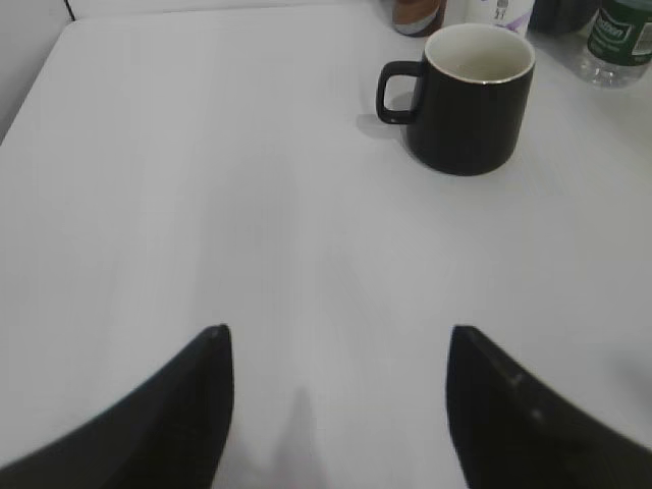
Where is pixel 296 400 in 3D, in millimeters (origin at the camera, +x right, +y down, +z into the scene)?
(-16, 98, 283)

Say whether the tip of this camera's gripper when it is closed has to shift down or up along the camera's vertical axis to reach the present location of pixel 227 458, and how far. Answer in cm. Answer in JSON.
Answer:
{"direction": "down", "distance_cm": 8.9}

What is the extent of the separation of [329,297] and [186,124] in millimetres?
225

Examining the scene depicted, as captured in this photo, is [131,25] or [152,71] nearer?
[152,71]

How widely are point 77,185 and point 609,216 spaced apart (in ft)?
1.332

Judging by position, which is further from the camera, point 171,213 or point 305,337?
point 171,213

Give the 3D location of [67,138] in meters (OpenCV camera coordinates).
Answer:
(-0.225, -0.078, 0.441)

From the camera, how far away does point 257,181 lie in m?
0.401

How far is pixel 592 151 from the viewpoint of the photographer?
1.373 feet

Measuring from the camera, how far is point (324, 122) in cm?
45.3

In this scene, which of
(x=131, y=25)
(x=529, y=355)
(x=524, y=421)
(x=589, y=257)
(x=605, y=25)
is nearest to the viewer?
(x=524, y=421)

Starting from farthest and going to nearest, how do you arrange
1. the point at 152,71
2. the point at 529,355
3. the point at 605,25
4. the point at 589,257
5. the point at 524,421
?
the point at 152,71
the point at 605,25
the point at 589,257
the point at 529,355
the point at 524,421

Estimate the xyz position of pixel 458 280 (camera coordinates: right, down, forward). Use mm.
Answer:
(88, 35, 333)

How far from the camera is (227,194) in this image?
15.47 inches

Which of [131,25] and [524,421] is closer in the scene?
[524,421]

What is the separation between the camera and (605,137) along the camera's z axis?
431mm

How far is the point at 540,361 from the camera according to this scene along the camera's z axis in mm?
295

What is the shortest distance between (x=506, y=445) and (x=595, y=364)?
248 millimetres

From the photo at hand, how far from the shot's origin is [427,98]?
37.2 centimetres

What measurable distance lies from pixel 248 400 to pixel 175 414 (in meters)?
0.213

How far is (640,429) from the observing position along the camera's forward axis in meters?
0.268

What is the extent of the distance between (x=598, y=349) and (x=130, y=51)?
507 mm

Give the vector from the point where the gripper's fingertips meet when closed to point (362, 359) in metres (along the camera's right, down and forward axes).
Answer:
(0.019, 0.046, 0.178)

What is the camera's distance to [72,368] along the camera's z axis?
0.983 ft

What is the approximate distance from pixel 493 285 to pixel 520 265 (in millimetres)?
27

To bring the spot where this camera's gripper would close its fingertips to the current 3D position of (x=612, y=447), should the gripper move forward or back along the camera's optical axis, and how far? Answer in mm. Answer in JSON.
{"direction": "back", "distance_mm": 50}

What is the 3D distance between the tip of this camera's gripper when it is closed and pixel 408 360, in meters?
0.189
